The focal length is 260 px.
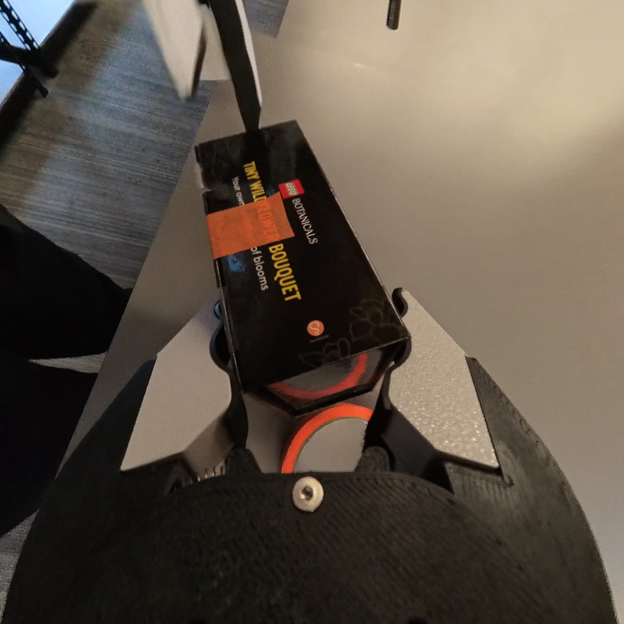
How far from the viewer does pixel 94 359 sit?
2.831 feet

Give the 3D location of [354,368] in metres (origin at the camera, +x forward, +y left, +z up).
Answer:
(0.095, -0.015, -0.021)

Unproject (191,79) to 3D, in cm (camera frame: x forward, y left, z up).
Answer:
(11.2, 5.1, 9.9)

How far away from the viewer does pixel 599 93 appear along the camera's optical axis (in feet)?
1.475

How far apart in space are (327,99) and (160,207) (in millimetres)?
983

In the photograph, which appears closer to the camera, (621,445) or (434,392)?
(434,392)

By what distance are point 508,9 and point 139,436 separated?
84.2cm

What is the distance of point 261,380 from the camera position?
0.265 ft

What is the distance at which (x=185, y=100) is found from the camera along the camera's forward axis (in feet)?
3.947

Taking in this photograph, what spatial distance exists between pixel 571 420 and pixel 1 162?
175.0 centimetres

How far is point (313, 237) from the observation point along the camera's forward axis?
3.99 inches

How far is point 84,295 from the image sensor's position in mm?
411

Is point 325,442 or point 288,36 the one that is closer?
point 325,442

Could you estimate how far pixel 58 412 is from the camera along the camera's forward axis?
0.346m

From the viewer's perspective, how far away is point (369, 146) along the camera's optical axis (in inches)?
11.62

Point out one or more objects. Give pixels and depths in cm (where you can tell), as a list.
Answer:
- black box [287,236]: 10.2 cm
- orange tape roll [324,435]

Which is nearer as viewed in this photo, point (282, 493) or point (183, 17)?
point (282, 493)

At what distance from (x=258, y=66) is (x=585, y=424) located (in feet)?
1.650
